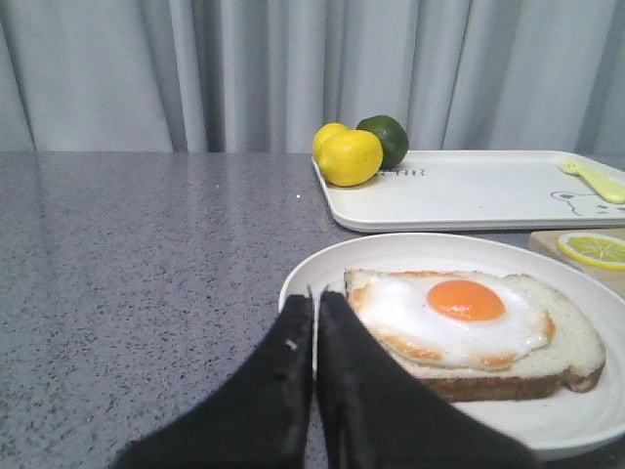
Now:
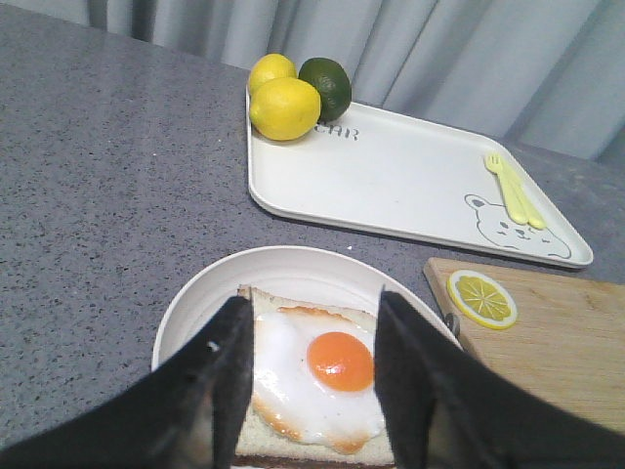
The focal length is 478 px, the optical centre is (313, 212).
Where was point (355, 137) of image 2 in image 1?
[422, 173]
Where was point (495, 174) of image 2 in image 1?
[577, 175]
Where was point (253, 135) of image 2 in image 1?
[327, 186]
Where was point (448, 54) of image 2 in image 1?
[489, 92]
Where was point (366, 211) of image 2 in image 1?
[452, 217]
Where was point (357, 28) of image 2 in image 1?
[397, 90]
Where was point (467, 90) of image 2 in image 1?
[519, 121]
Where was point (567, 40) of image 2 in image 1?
[599, 46]
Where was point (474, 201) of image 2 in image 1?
[562, 196]
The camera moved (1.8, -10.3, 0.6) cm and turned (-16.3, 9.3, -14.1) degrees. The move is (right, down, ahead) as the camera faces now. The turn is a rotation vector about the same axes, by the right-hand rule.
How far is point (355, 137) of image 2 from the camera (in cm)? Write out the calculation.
In image 1: (422, 173)
Lens distortion: small
With the camera's turn undone = (422, 173) rotated by (16.3, -9.3, 14.1) degrees = (370, 53)
Shift in y = 53 - 137 = -84 px
Pixels from centre = 53 - 212 = -159 px
Depth = (focal length × move down - pixels from centre × move ahead) / shift = (478 × (-10.3) - (-159) × 0.6) / (-84) = (-4923.4 - (-95.4)) / (-84) = -4828 / (-84) = 57.5 cm
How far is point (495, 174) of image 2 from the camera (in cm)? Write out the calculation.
In image 1: (577, 175)
Lens distortion: small
With the camera's turn undone = (577, 175) rotated by (16.3, -9.3, 14.1) degrees = (510, 97)
Shift in y = 97 - 174 = -77 px
Pixels from centre = 97 - 212 = -115 px
Depth = (focal length × move down - pixels from centre × move ahead) / shift = (478 × (-10.3) - (-115) × 0.6) / (-77) = (-4923.4 - (-69)) / (-77) = -4854.4 / (-77) = 63.0 cm
